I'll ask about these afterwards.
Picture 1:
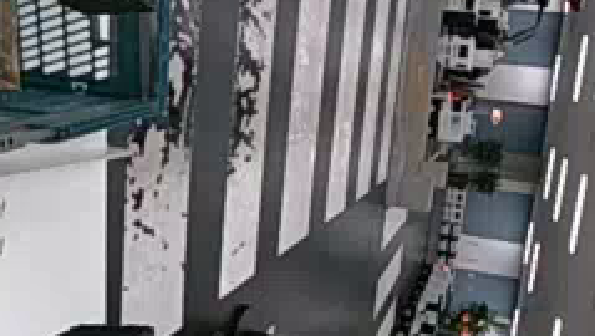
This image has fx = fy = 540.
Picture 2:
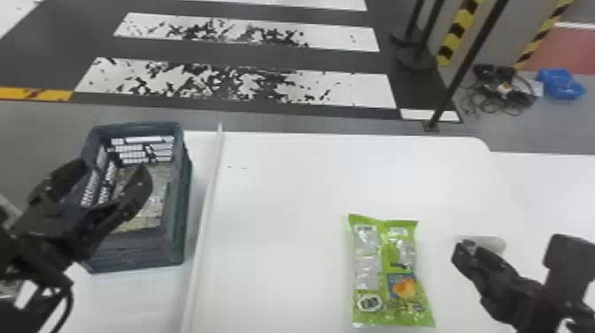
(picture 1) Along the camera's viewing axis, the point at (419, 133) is 7.4 m out.
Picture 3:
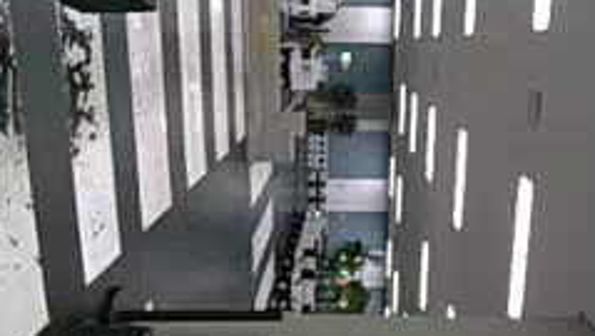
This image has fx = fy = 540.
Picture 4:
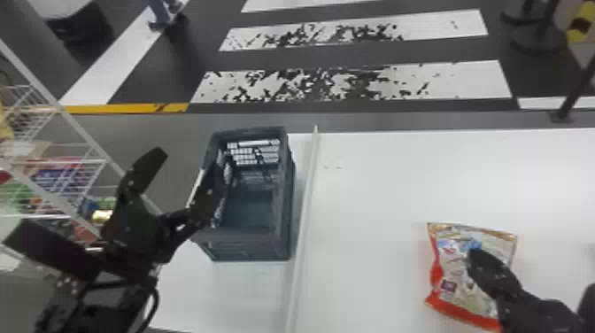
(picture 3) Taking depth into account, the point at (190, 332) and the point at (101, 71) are 1.6 m apart.
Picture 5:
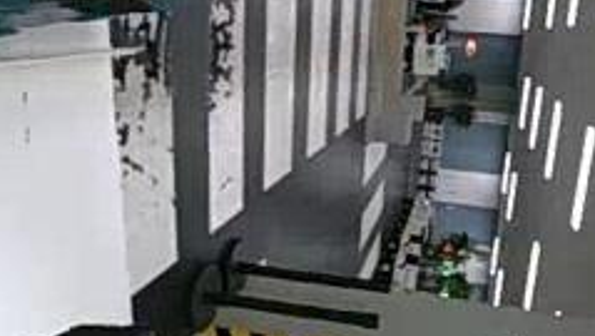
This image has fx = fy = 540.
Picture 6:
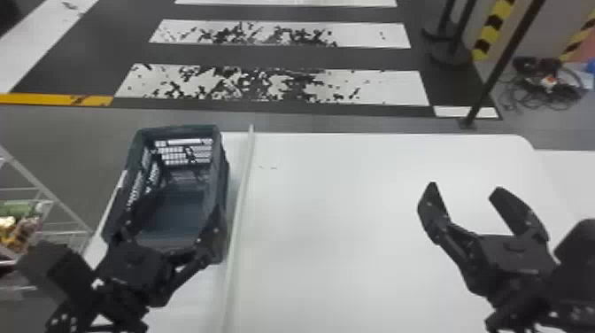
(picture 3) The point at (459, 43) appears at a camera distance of 6.7 m.
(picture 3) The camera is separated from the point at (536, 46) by 4.0 m.
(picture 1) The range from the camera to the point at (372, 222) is 6.0 m.
